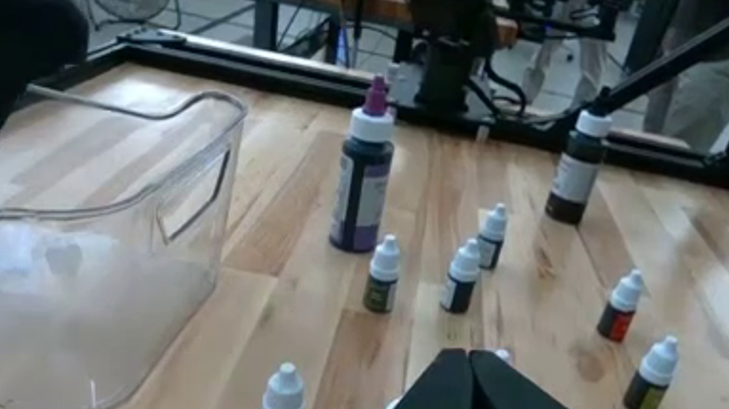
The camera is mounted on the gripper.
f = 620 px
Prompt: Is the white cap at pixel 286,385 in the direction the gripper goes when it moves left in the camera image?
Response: yes

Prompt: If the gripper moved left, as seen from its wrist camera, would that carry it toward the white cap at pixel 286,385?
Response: yes

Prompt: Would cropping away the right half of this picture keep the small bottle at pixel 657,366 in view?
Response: no

